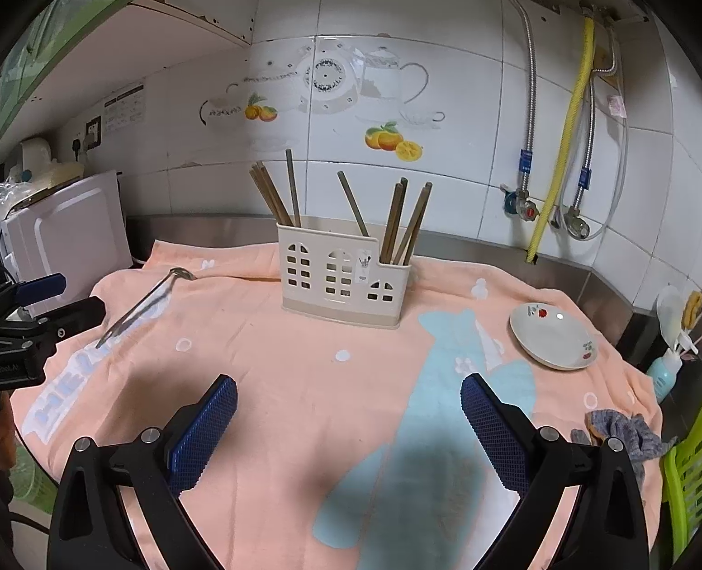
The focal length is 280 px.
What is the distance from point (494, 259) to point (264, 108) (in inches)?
20.13

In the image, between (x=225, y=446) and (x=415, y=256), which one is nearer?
(x=225, y=446)

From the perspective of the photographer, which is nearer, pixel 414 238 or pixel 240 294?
pixel 414 238

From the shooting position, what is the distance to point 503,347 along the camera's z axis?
1.305 feet

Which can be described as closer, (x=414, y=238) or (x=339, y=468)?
(x=339, y=468)

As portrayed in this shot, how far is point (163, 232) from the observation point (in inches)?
20.81

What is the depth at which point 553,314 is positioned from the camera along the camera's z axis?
44.2 cm

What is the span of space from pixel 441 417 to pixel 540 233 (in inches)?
15.98

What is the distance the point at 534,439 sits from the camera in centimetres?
6.0

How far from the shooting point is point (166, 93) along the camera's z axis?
0.392 m

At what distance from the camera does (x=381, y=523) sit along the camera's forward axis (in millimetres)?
175

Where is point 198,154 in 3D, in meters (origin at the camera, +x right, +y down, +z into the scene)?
(-0.310, -0.272, 0.465)

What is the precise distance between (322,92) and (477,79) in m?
0.272

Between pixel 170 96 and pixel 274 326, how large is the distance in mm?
541

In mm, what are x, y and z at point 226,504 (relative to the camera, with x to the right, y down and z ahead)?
(-112, 196, 173)

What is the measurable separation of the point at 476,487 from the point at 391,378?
174 millimetres

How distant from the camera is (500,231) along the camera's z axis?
47.9cm

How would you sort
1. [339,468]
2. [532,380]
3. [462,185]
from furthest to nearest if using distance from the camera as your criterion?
[462,185], [532,380], [339,468]

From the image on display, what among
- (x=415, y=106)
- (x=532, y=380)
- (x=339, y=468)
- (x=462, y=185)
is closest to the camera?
(x=339, y=468)

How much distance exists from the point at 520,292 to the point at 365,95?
1.502 ft

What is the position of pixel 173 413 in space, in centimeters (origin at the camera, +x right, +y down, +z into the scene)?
(-20.2, 14.4, 24.5)

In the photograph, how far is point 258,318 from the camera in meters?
0.415

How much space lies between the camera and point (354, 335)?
1.330 feet
